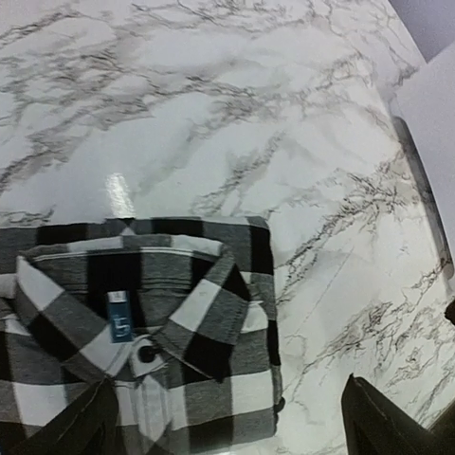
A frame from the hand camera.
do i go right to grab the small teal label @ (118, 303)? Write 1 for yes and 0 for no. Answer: 0
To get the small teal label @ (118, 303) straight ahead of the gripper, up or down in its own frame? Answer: down
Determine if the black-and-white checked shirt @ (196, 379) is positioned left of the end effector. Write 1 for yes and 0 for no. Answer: 1
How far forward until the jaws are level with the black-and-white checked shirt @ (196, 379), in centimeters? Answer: 9.1 centimeters
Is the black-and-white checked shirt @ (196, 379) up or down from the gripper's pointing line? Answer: down
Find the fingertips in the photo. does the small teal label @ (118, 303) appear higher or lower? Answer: higher
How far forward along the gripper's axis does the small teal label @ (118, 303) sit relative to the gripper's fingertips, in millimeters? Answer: 106 millimeters
